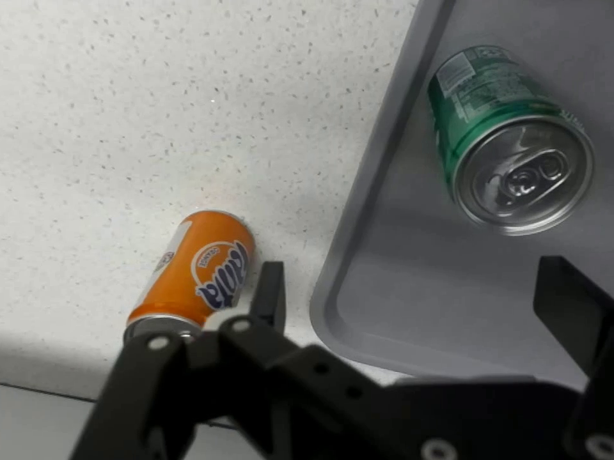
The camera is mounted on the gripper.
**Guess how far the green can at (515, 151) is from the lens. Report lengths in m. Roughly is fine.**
Looks like 0.18m.

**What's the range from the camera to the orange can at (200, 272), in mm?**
Approximately 277mm.

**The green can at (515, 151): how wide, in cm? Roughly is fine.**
About 5cm.

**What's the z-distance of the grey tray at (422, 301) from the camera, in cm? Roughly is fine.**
It's 37cm away.

